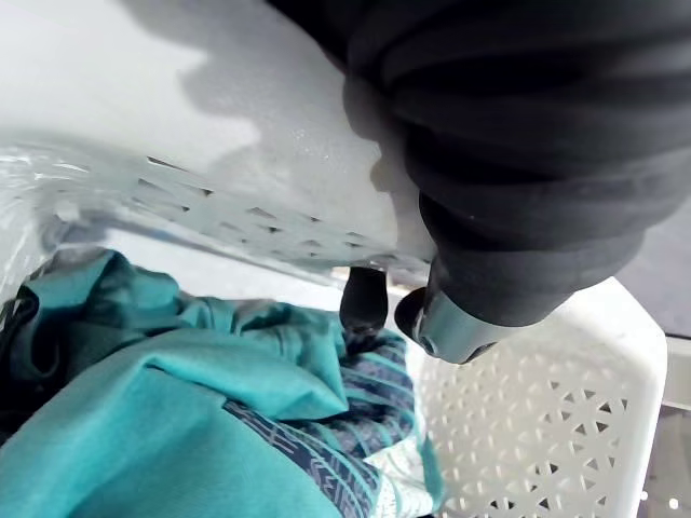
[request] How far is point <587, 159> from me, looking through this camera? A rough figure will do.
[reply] 43 millimeters
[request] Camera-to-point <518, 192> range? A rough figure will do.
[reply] 49 millimeters
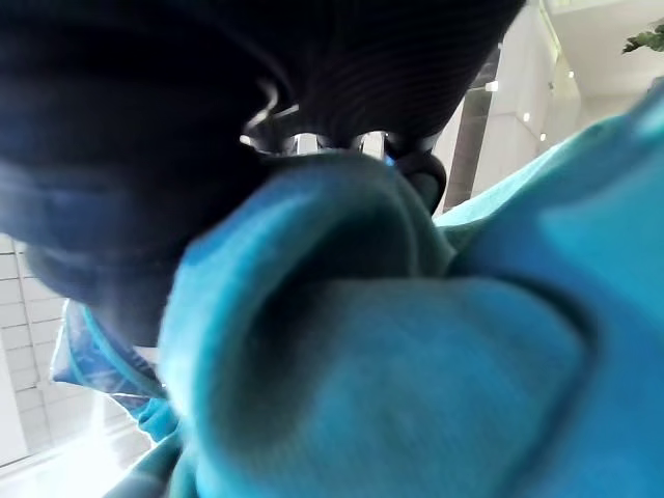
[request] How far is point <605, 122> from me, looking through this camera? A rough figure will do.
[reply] 74 millimeters
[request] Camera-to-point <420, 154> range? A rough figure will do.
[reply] 110 millimeters
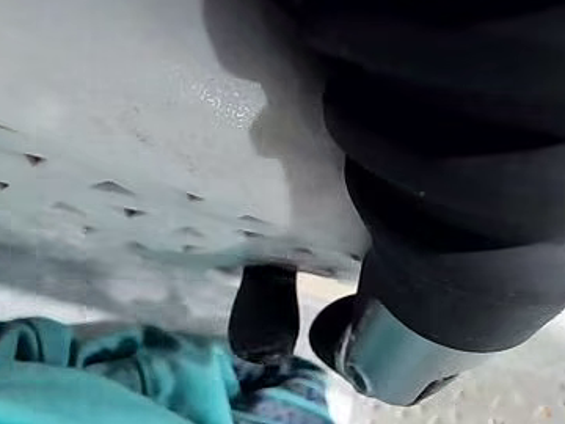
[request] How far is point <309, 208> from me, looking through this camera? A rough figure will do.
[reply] 79 millimeters
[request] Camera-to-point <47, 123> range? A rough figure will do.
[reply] 63 millimeters
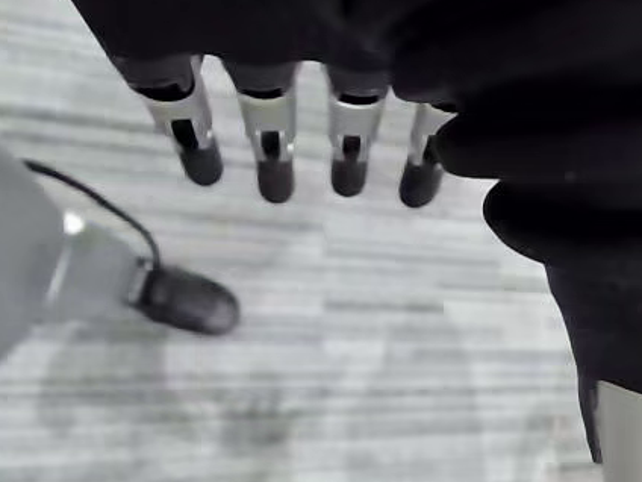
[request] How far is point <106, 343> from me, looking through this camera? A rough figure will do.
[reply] 505 millimeters
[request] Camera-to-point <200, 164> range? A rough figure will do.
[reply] 175 millimeters
